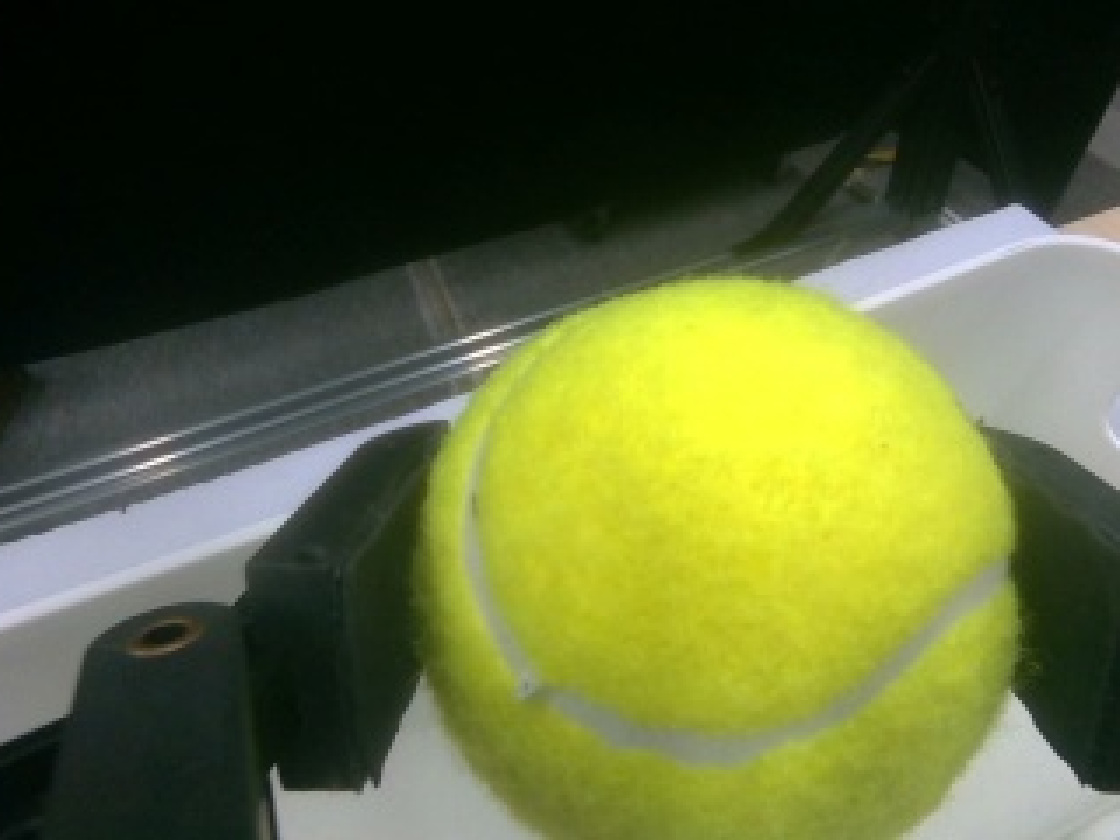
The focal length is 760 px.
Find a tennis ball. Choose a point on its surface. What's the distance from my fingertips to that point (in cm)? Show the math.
Where the fingertips would meet: pixel (692, 463), depth ~ 11.2 cm
Tennis ball: pixel (719, 621), depth ~ 6.8 cm
Ahead = object depth - fingertip depth = 6.8 - 11.2 = -4.4 cm
Right of the fingertips ~ -0.1 cm
Down from the fingertips ~ 1.1 cm
Distance = sqrt(ahead**2 + right**2 + down**2) = sqrt((-4.4)**2 + (-0.1)**2 + 1.1**2) = 4.5 cm
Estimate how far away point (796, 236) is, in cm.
139.1
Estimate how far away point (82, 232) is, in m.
0.96
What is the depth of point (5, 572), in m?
0.22
